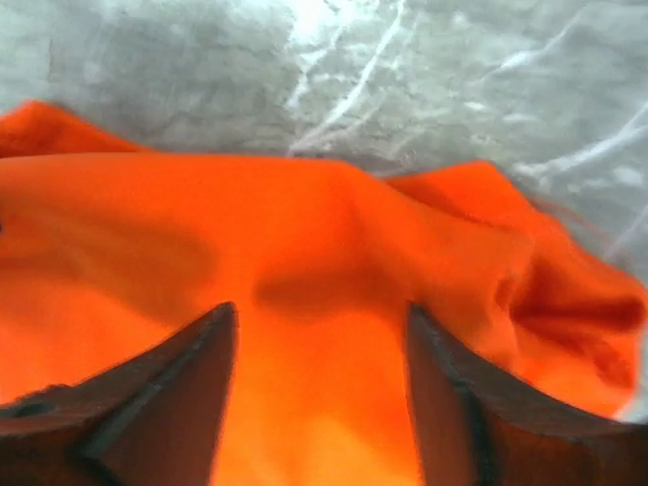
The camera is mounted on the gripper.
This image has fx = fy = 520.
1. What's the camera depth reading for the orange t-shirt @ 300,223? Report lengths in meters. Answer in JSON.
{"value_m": 0.157}
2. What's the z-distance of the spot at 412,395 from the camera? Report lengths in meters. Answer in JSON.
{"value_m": 0.135}
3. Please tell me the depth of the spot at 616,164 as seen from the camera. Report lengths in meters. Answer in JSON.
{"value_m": 0.156}
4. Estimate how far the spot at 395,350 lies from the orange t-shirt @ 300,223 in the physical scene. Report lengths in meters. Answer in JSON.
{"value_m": 0.050}
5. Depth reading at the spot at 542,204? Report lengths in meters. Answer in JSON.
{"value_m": 0.166}
